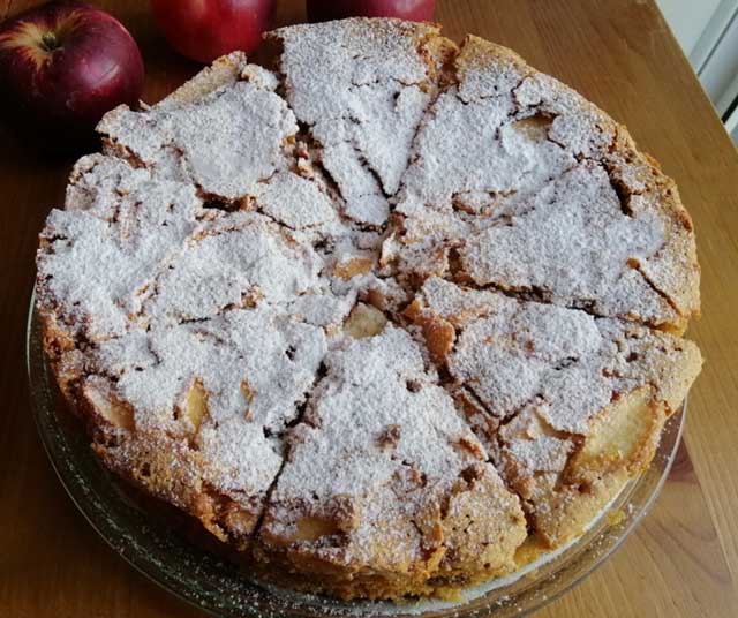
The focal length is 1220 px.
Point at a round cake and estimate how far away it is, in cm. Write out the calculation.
Position in the image: (373, 309)
Opposite edges: (40, 272), (695, 346)
Size in pixels = sqrt((695 - 40)^2 + (346 - 272)^2) = 659 px
Physical size: about 25.7 cm
Depth = focal length * physical size / size in pixels = 1220 * 25.7 / 659 = 47.6 cm
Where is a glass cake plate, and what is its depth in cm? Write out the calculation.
Position in the image: (266, 598)
Opposite edges: (73, 497), (594, 566)
Size in pixels = sqrt((594 - 73)^2 + (566 - 497)^2) = 526 px
Physical size: about 19.5 cm
Depth = focal length * physical size / size in pixels = 1220 * 19.5 / 526 = 45.2 cm
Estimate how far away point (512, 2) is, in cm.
67.2
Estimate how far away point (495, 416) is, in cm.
45.1
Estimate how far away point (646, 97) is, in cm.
63.7
